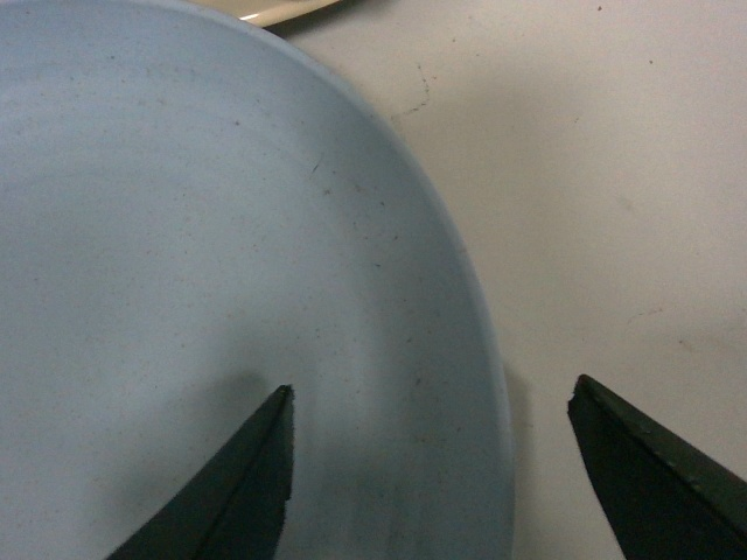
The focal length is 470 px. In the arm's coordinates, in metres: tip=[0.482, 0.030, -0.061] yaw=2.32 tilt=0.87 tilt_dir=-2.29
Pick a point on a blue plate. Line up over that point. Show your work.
Blue plate: pixel (209, 258)
Where the gripper would land: (410, 389)
Gap right in the image ≈ -0.053 m
Gap up in the image ≈ 0.034 m
Image right, in the arm's axes = (cos(yaw), sin(yaw)) = (cos(2.32), sin(2.32)) = (-0.681, 0.732)
Image up, in the arm's axes = (-sin(yaw), cos(yaw)) = (-0.732, -0.681)
Move = gap right × image right + gap up × image up = -0.053 × (-0.681, 0.732) + 0.034 × (-0.732, -0.681) = (0.011, -0.062) m
Goal = tip + move = (0.482, 0.030) + (0.011, -0.062) = (0.493, -0.032) m
Length of the move = √(0.011² + (-0.062)²) = 0.063 m
Lined up before moving (within 0.02 m)? 0.063 ≥ 0.02, so no
